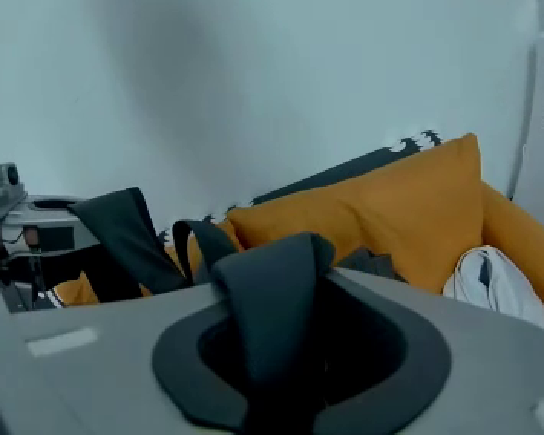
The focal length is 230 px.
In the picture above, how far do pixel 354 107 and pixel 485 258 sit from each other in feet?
1.41

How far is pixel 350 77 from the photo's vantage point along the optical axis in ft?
1.31

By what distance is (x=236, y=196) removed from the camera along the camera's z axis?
1.861 feet

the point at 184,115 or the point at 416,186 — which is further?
the point at 184,115

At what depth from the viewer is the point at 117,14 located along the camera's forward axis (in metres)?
0.30

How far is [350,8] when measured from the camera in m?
0.31

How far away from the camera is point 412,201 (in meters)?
0.38

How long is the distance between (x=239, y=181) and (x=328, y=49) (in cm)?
34.9

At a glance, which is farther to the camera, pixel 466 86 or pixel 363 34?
pixel 466 86

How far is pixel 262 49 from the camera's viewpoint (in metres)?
0.36

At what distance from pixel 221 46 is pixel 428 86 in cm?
47.7

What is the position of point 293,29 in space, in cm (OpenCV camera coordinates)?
(2.9, -34.3, 33.8)

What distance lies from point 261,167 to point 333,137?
7.07 inches

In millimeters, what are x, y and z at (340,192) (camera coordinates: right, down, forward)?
(124, -43, 405)

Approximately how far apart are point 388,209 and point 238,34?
428 millimetres

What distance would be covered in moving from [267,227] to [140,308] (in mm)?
340

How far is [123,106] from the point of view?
0.41 metres

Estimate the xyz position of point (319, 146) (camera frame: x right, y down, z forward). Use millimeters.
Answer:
(106, -160, 498)

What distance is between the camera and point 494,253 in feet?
1.18

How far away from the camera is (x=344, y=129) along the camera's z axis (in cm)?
47.4
